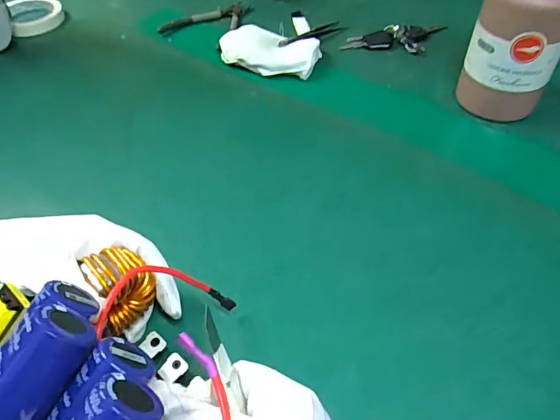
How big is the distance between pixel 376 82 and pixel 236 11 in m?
0.25

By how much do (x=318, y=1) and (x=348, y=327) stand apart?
572 millimetres

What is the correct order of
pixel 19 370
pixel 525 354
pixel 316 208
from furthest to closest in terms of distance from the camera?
pixel 316 208 → pixel 525 354 → pixel 19 370

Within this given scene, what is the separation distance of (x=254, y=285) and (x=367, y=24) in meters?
0.48

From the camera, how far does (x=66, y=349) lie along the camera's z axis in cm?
19.8

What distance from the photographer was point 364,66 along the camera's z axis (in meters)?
0.60

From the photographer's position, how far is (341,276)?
36.2 cm

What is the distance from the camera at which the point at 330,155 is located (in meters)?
0.44

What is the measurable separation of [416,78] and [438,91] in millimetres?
37

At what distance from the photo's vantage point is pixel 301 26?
67.9cm

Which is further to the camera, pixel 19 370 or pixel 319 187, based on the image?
pixel 319 187

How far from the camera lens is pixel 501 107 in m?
0.51

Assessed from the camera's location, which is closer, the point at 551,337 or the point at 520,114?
the point at 551,337

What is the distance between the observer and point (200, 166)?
462mm

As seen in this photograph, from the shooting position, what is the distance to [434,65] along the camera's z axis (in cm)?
58.9

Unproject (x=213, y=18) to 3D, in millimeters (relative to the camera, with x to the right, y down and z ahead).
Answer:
(-99, -284, 669)

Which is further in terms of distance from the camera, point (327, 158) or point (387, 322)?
point (327, 158)

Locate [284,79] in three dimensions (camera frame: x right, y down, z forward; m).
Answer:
(0.006, -0.164, 0.567)

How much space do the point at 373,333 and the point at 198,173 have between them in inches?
9.19

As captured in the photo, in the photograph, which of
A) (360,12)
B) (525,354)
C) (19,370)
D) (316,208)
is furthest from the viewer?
(360,12)

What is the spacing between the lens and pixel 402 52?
0.61 meters

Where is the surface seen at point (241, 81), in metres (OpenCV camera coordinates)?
(-0.048, -0.160, 0.563)

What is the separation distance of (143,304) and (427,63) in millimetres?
477
